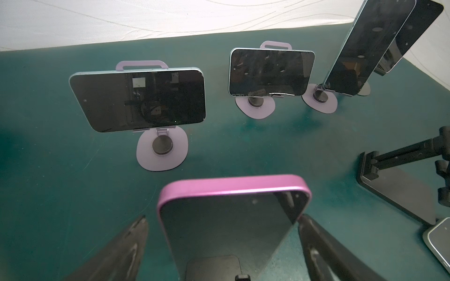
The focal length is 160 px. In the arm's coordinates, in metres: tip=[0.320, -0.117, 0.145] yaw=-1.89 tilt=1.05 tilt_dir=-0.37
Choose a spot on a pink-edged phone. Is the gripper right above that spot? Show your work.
Pink-edged phone: at (234, 219)
Going straight down, the gripper lands at: (221, 225)
Error right in the picture: about 0.004 m
Error up in the picture: about 0.001 m
Picture right, in the arm's axes = (cos(yaw), sin(yaw)) = (cos(-1.89), sin(-1.89)) = (-0.314, -0.949)
Picture up, in the arm's axes = (-sin(yaw), cos(yaw)) = (0.949, -0.314)
Move = error right * picture right + error up * picture up = 0.004 * (-0.314, -0.949) + 0.001 * (0.949, -0.314) = (0.000, -0.004) m
Goal = tip + move = (0.320, -0.117) + (0.000, -0.004) = (0.320, -0.121) m
Length of the move = sqrt(0.000^2 + (-0.004)^2) = 0.004 m
Lined up (within 0.02 m)? 0.004 < 0.02, so yes
